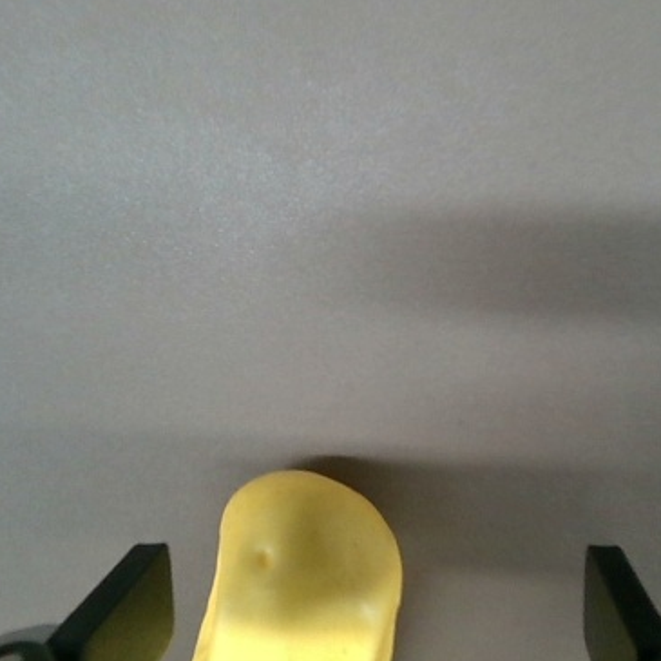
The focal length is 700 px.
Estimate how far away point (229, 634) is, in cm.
17.0
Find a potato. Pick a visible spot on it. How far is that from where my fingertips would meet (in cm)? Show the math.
Where the fingertips would meet: pixel (379, 591), depth ≈ 16.4 cm
Potato: pixel (292, 616), depth ≈ 16.8 cm
Forward = object depth - fingertip depth = 16.8 - 16.4 = 0.4 cm
Right of the fingertips ≈ -2.1 cm
Down from the fingertips ≈ 0.8 cm
Distance = sqrt(forward^2 + right^2 + down^2) = sqrt(0.4^2 + (-2.1)^2 + 0.8^2) = 2.3 cm
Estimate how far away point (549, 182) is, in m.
0.196
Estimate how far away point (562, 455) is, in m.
0.207
